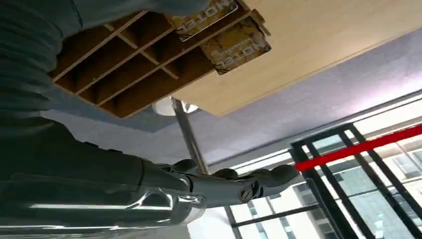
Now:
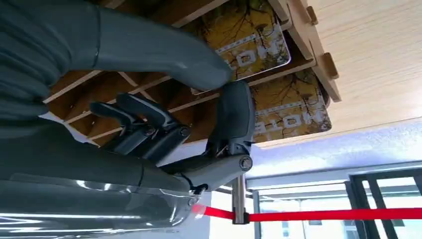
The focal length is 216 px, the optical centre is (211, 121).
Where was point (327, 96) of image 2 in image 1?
[263, 32]
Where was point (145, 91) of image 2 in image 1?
[143, 53]
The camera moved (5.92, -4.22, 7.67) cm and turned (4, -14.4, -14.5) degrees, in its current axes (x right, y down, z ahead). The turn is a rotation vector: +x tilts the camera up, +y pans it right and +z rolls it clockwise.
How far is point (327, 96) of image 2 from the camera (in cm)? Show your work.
Same point in image 1: (263, 32)
Lens distortion: small
Without the rotation = (263, 32) rotated by (-4, 14.4, 14.5) degrees = (344, 64)
Shift in y = 64 − 96 = -32 px
Pixels from centre = 64 − 121 = -57 px
Depth = (focal length × move down − pixels from centre × move ahead) ÷ shift = (216 × (-4.22) − (-57) × 7.67) ÷ (-32) = (-911.52 − (-437.19)) ÷ (-32) = -474.33 ÷ (-32) = 14.8 cm
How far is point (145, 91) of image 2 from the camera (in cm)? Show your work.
Same point in image 1: (143, 53)
Lens distortion: small
Without the rotation = (143, 53) rotated by (-4, 14.4, 14.5) degrees = (216, 64)
Shift in x = 216 − 145 = 71 px
Pixels from centre = 216 − 211 = 5 px
Depth = (focal length × move right − pixels from centre × move ahead) ÷ shift = (216 × 5.92 − 5 × 7.67) ÷ 71 = (1278.72 − 38.35) ÷ 71 = 1240.37 ÷ 71 = 17.5 cm
